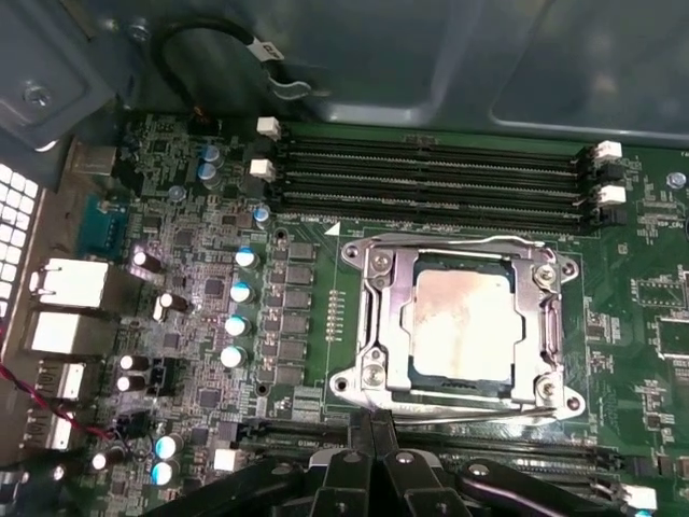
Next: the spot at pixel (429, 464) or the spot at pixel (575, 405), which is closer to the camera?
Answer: Looks like the spot at pixel (429, 464).
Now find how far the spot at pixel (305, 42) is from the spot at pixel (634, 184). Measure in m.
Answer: That's roughly 0.161 m.
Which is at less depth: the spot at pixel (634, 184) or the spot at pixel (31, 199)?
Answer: It's the spot at pixel (31, 199).
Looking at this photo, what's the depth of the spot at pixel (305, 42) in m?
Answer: That's 0.161 m.
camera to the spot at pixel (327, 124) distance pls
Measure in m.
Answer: Depth: 0.204 m.
